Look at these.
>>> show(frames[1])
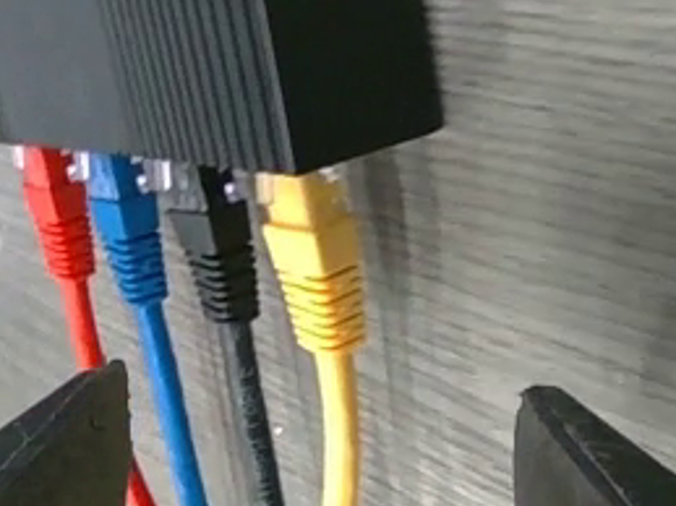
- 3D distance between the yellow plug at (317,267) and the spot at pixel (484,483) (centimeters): 4.8
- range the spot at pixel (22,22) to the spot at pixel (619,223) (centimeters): 11.2
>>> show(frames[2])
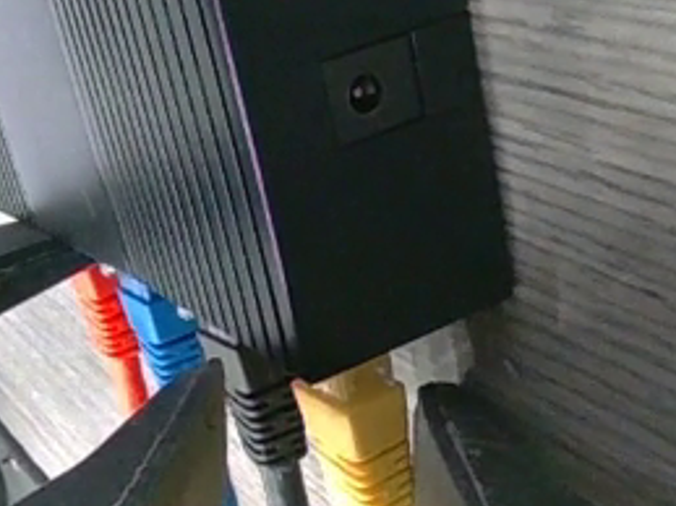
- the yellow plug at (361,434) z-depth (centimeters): 13.8
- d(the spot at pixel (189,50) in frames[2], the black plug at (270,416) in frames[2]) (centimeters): 6.2
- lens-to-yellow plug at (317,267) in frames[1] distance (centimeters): 17.2
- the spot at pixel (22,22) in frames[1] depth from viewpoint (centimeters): 19.9
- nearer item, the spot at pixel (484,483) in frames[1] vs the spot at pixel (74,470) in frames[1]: spot at pixel (74,470) in frames[1]
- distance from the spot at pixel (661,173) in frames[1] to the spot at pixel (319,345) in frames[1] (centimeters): 6.3
